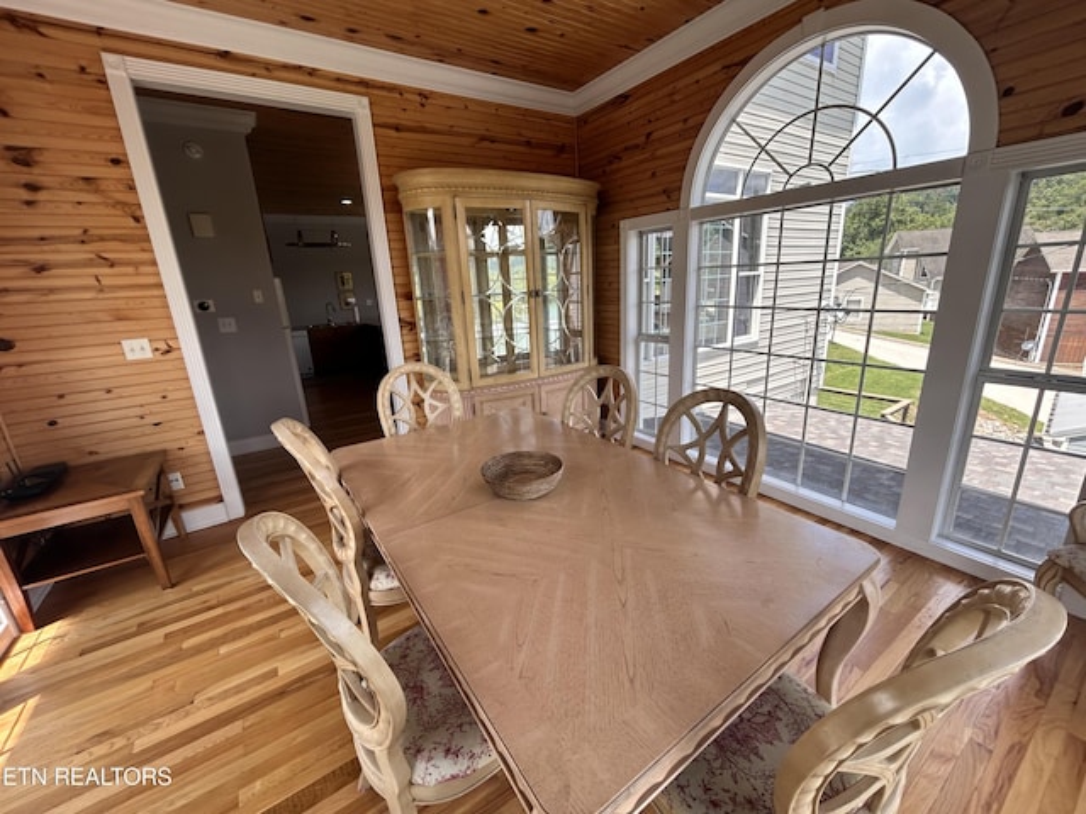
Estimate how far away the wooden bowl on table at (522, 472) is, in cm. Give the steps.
Edge pixels: (481, 473), (563, 473)
True size ≈ 28.5 cm
Size in pixels = 563 - 481 = 82 px
Focal length ≈ 440 px
Distance = focal length × true size / size in pixels = 440 × 28.5 / 82 = 152.9 cm
